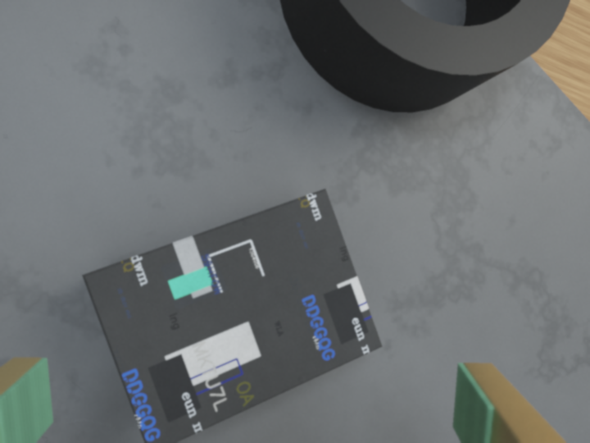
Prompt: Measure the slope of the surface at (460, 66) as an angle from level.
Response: 0°

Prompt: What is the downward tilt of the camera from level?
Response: 75°

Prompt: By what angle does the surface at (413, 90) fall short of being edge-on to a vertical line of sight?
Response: 0°

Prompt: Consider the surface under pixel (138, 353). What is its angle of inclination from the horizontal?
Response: 0°

